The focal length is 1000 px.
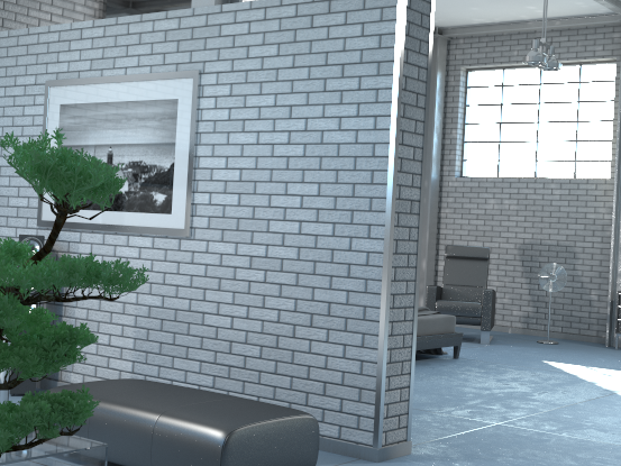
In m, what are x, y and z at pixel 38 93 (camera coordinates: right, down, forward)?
(-1.89, -0.97, 7.07)

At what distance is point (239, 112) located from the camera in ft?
19.2

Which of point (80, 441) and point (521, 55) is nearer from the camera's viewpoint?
point (80, 441)

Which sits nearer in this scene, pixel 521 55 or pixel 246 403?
pixel 246 403

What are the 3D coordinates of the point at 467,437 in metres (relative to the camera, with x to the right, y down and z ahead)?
(0.94, 1.22, 5.92)

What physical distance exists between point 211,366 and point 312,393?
772 mm

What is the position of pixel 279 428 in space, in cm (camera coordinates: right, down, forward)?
(-14, 88, 449)

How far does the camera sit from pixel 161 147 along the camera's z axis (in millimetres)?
6250

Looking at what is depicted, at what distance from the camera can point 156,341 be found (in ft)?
20.5

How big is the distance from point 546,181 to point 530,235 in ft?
2.35

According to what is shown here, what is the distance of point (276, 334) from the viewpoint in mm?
5624

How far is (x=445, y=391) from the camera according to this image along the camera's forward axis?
7643 millimetres

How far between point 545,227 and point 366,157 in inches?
303

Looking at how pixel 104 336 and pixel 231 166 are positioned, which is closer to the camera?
pixel 231 166

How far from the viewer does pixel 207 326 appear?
19.6 feet

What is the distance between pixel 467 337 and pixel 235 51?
6.84 m

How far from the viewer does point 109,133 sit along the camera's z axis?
258 inches

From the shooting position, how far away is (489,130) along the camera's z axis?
13.3 m

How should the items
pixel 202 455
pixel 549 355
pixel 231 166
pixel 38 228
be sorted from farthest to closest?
pixel 549 355 → pixel 38 228 → pixel 231 166 → pixel 202 455

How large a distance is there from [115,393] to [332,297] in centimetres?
125

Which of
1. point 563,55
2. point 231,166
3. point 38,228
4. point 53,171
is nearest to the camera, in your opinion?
point 53,171

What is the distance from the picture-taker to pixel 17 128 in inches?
284

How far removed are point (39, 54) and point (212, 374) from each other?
272 centimetres
